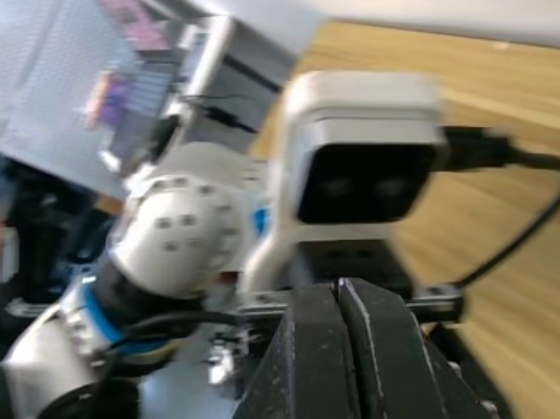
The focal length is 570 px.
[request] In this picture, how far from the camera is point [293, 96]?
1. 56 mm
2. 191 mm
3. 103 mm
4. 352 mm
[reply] 2. 191 mm
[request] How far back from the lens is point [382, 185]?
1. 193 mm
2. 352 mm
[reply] 1. 193 mm
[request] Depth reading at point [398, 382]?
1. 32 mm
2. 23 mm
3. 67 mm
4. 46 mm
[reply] 3. 67 mm
